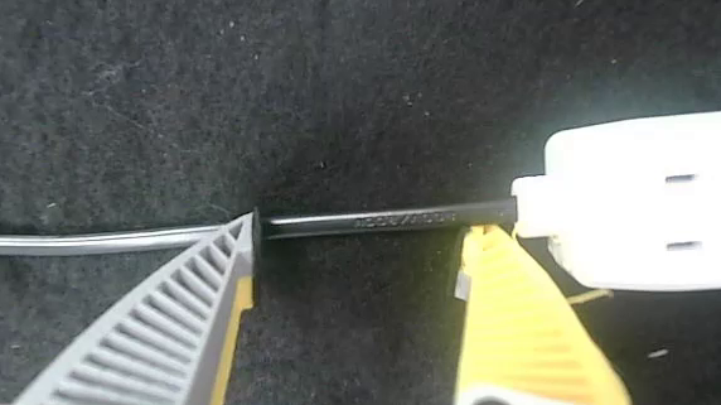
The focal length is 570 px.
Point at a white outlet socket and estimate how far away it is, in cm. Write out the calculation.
Location: (642, 202)
Edge pixels: (623, 121), (623, 289)
Apparent size = 289 − 121 = 168 px
Physical size ≈ 3.0 cm
Depth = focal length × physical size / apparent size = 570 × 3.0 / 168 = 10.2 cm
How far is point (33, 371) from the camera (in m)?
0.133
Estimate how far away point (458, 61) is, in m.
0.115
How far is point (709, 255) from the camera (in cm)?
9.8
